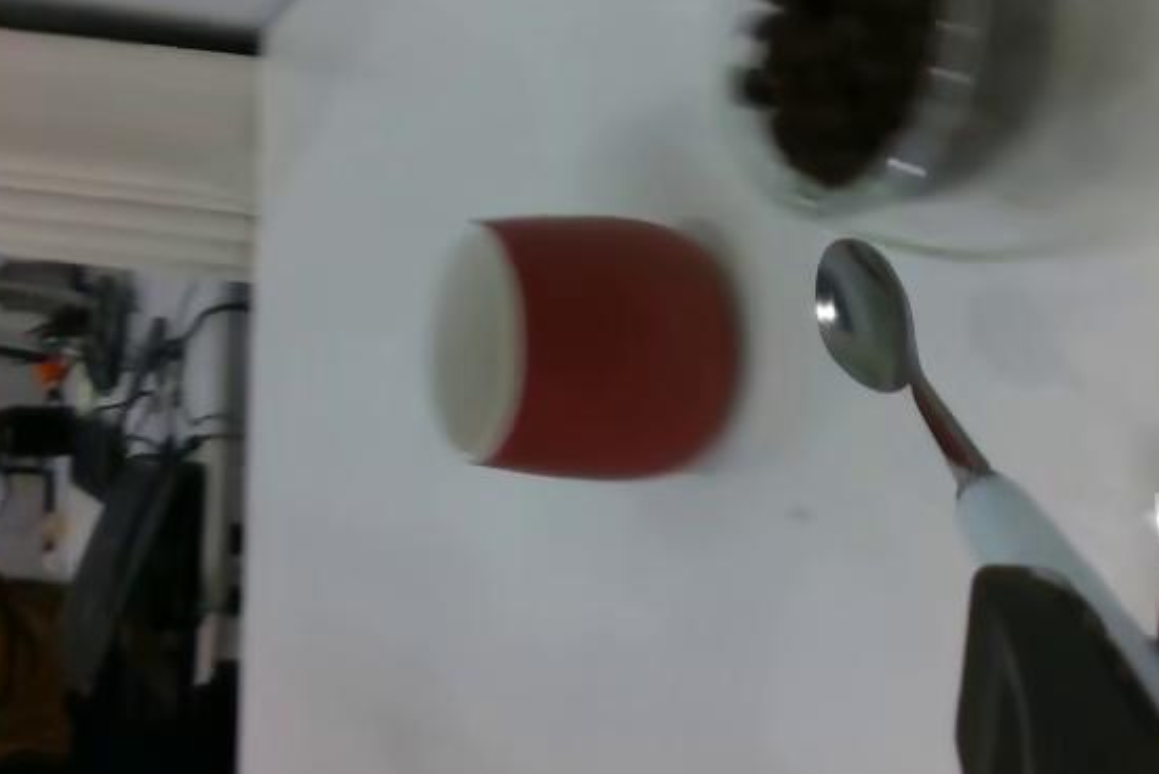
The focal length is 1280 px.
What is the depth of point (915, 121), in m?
0.265
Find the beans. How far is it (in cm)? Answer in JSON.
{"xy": [848, 13], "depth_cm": 29.0}
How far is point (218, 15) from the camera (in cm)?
103.0
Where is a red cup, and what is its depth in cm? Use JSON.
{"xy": [597, 346], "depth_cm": 40.4}
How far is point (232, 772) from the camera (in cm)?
150.2
